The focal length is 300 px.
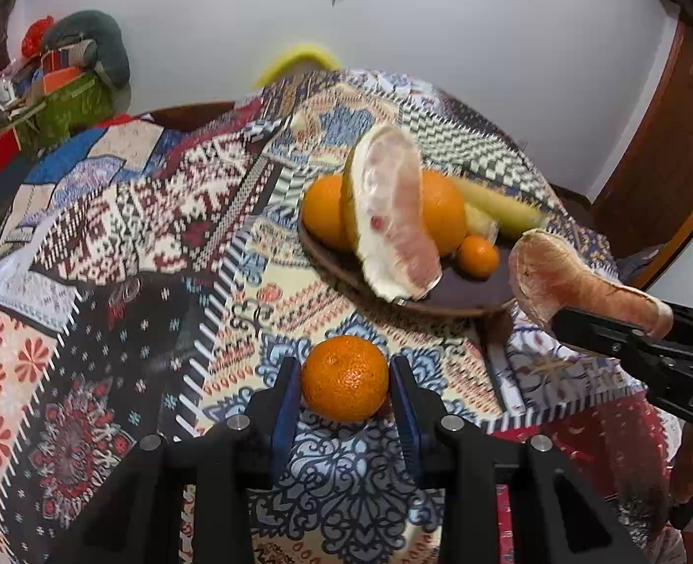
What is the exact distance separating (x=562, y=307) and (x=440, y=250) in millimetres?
96

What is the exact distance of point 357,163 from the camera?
0.167m

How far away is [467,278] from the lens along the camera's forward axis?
0.221m

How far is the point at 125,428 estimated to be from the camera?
0.105m

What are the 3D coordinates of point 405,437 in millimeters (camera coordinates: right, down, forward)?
(18, 48, 83)

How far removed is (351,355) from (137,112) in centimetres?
171.5

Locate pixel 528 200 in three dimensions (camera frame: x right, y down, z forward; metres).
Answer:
(0.262, -0.119, 0.369)

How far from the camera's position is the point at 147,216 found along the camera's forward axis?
0.213 m

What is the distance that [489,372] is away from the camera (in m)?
0.174

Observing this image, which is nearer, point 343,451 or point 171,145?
point 343,451

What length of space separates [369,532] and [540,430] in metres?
0.119

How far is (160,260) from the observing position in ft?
0.559

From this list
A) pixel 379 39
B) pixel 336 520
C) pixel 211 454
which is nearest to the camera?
pixel 211 454

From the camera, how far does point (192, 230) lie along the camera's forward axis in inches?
7.80

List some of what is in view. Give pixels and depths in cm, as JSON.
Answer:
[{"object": "small mandarin", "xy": [345, 378], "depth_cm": 10.8}, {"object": "dark plate", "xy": [464, 291], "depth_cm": 20.6}, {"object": "large pomelo wedge", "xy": [396, 213], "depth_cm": 17.0}, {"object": "patterned tablecloth", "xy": [101, 247], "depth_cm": 18.9}]

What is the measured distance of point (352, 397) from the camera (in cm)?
10.7

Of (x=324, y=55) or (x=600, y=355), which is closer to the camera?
(x=600, y=355)

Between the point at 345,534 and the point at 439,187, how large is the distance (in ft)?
0.688
